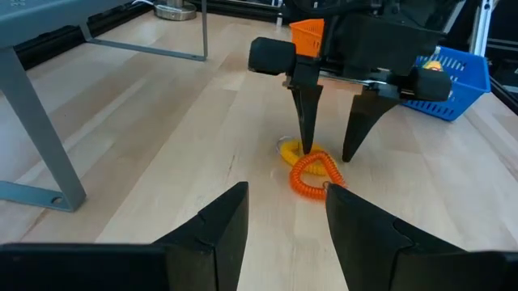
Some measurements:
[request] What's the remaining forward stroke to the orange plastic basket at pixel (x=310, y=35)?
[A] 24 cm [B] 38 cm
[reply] [B] 38 cm
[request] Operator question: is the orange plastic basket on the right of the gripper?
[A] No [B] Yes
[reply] [B] Yes
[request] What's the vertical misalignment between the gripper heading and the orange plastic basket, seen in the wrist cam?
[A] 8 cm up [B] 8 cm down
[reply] [A] 8 cm up
